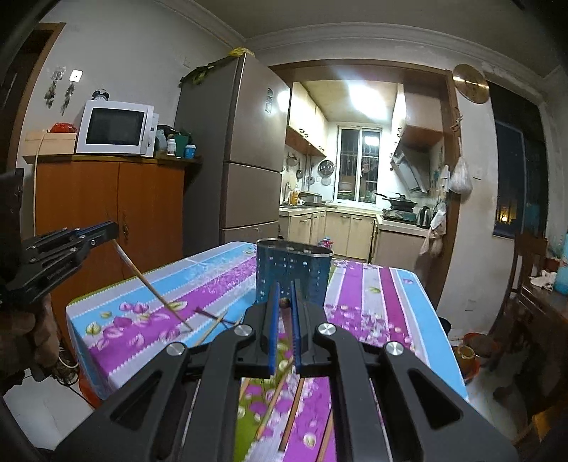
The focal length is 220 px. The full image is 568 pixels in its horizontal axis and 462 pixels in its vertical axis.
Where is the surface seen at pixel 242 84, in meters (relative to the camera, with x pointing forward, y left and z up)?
(0.976, 0.232, 0.827)

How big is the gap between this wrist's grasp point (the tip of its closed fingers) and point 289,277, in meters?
0.273

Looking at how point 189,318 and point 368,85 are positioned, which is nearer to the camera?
point 189,318

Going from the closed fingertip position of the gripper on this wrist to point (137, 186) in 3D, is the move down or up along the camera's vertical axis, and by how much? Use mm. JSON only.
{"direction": "up", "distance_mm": 264}

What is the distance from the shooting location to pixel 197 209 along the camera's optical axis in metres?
1.184

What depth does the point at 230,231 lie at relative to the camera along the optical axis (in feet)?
3.755

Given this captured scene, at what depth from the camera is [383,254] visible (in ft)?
5.532

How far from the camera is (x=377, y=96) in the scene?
2.147 meters

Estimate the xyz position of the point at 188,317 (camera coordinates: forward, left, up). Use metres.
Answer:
(0.375, 0.188, -0.160)

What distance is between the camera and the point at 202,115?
3.666 ft

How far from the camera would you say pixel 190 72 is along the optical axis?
1.092m

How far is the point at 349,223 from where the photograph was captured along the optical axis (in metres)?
3.188

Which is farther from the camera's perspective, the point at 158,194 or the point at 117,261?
the point at 158,194

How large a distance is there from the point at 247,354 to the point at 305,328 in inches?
1.04

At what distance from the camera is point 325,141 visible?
132.55 inches

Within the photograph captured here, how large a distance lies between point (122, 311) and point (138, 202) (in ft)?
2.291

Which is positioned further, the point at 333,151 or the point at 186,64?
the point at 333,151

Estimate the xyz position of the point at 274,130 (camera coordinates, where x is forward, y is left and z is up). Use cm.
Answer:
(134.0, 6.8, 69.9)

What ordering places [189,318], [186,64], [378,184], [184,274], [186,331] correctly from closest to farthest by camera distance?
1. [186,331]
2. [189,318]
3. [184,274]
4. [186,64]
5. [378,184]

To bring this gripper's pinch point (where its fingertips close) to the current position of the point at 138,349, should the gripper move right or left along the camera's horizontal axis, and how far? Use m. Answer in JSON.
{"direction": "left", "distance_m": 0.236}

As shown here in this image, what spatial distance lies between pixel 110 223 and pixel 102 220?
779mm

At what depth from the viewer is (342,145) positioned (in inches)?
139.44

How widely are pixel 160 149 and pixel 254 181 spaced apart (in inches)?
22.62

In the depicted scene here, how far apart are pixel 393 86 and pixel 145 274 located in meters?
2.746

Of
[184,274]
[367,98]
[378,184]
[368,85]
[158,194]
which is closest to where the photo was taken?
[184,274]

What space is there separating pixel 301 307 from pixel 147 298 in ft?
1.511

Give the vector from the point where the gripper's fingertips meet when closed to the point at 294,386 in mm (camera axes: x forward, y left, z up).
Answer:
(115, -12, -168)
